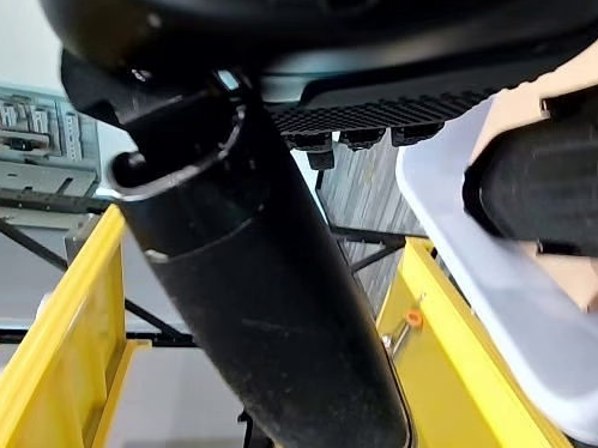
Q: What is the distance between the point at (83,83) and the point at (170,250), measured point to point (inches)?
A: 1
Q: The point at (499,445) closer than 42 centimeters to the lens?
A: nope
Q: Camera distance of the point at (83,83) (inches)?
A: 2
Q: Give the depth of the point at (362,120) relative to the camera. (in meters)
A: 0.08
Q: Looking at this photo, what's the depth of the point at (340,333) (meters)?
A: 0.07
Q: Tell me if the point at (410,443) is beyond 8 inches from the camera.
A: nope
